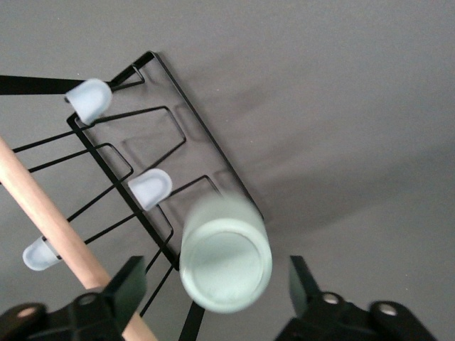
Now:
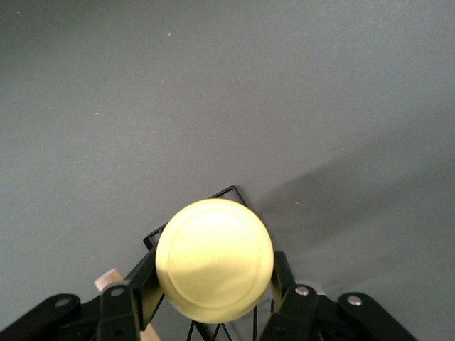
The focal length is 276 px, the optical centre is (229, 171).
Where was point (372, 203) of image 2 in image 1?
[297, 84]
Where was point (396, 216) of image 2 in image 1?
[323, 97]
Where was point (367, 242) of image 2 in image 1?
[293, 129]
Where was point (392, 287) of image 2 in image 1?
[322, 177]
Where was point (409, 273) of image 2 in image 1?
[339, 161]
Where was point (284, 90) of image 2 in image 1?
out of view
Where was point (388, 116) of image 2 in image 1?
out of view
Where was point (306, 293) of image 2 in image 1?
on the gripper
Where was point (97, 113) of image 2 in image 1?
out of view
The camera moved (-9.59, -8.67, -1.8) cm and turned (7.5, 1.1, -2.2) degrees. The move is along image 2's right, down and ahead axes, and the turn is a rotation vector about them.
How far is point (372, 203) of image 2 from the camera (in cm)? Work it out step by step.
Same point in image 1: (297, 84)
Lens distortion: small
Corrected for the turn = (297, 84) rotated by (-7.5, -1.1, 2.2) degrees = (292, 125)
Disparity in x = 292 - 372 = -80 px
Pixels from centre = 292 - 229 = 63 px
Depth = (focal length · move right - pixels from centre · move ahead) / disparity = (276 · (-9.59) - 63 · (-1.8)) / (-80) = (-2646.84 - (-113.4)) / (-80) = -2533.44 / (-80) = 31.7 cm
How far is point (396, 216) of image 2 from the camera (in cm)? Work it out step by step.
Same point in image 1: (323, 97)
Lens distortion: small
Corrected for the turn = (323, 97) rotated by (-7.5, -1.1, 2.2) degrees = (317, 138)
Disparity in x = 317 - 396 = -79 px
Pixels from centre = 317 - 229 = 88 px
Depth = (focal length · move right - pixels from centre · move ahead) / disparity = (276 · (-9.59) - 88 · (-1.8)) / (-79) = (-2646.84 - (-158.4)) / (-79) = -2488.44 / (-79) = 31.5 cm
